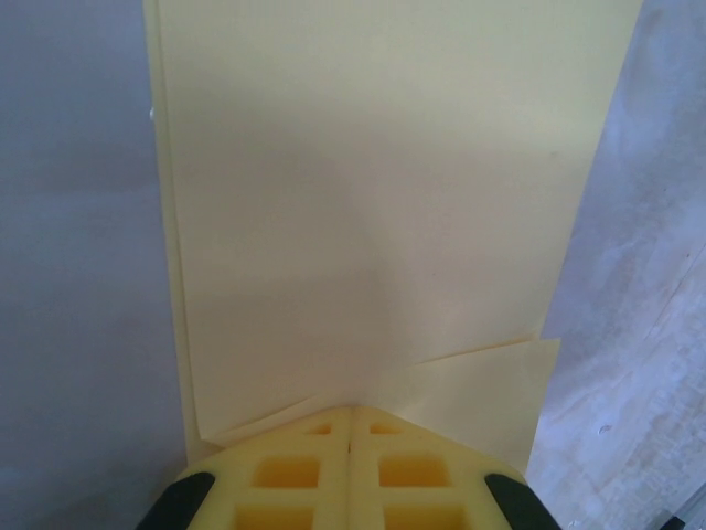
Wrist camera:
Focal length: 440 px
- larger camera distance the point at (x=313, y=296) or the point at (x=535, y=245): The point at (x=535, y=245)
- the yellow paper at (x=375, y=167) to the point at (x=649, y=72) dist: 8.6 cm
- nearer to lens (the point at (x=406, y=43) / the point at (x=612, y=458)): The point at (x=406, y=43)
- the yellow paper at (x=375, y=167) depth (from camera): 7.1 cm
